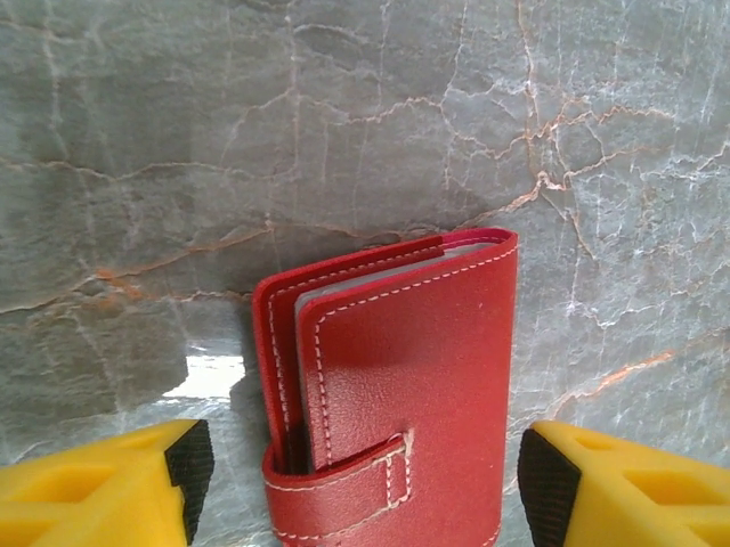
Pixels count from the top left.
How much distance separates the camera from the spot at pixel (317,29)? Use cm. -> ~9.9cm.
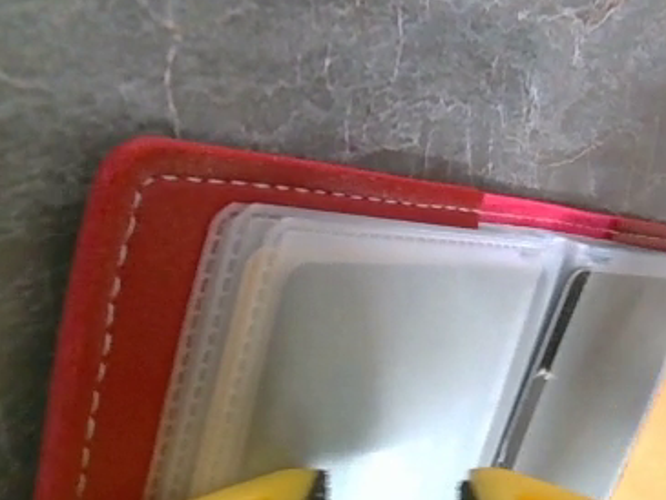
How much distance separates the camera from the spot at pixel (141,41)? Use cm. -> ~6.8cm.
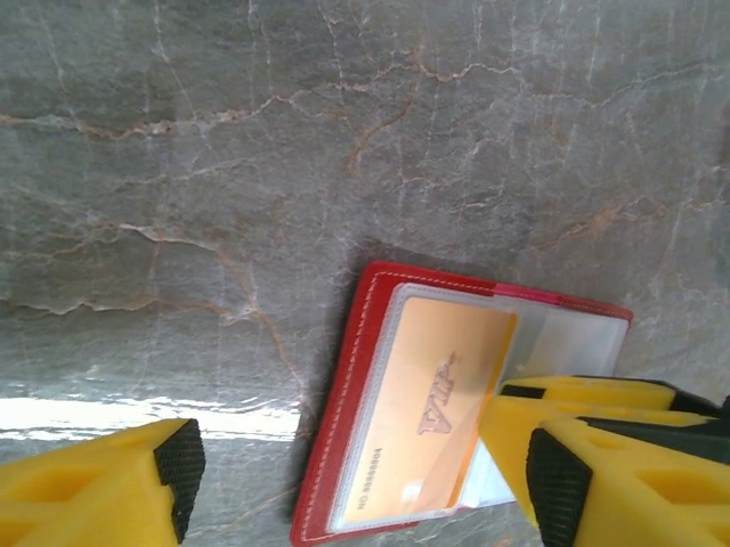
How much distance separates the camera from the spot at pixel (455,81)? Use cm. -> ~14.2cm.
